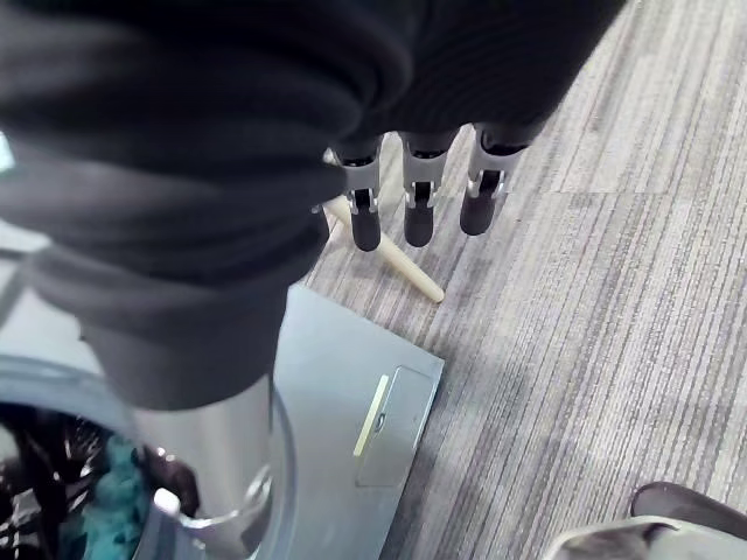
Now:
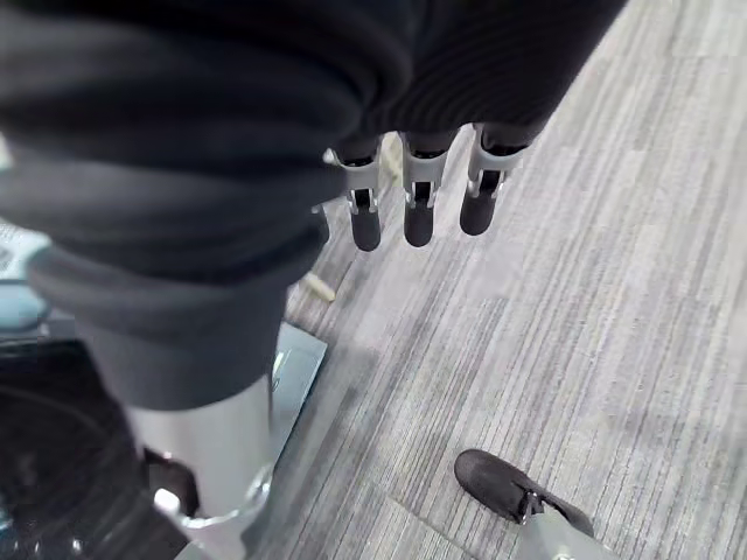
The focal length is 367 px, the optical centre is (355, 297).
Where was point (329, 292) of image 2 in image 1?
[438, 288]
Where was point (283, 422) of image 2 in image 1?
[391, 479]
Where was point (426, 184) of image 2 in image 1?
on the gripper
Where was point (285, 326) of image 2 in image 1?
[388, 334]
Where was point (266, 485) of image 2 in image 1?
on the gripper
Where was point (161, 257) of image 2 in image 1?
on the gripper
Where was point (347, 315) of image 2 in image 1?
[467, 319]
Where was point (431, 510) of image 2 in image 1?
out of view
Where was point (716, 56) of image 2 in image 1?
out of view
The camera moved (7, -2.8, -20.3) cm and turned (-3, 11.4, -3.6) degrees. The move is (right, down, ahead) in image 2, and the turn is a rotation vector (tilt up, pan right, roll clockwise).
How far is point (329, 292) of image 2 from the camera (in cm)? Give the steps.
In image 1: (438, 288)
Lens distortion: small
With the camera's turn undone = (438, 288) rotated by (3, -11.4, 3.6) degrees = (365, 272)
Disparity in x = 365 - 329 = 36 px
Pixels from centre = 365 - 355 = 10 px
Depth = (focal length * move right - pixels from centre * move ahead) / disparity = (367 * 7 - 10 * (-20.3)) / 36 = (2569 - (-203)) / 36 = 2772 / 36 = 77.0 cm
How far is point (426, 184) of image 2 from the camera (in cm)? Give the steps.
In image 1: it moves with the camera, so can't triangulate
Estimated depth: about 16.0 cm
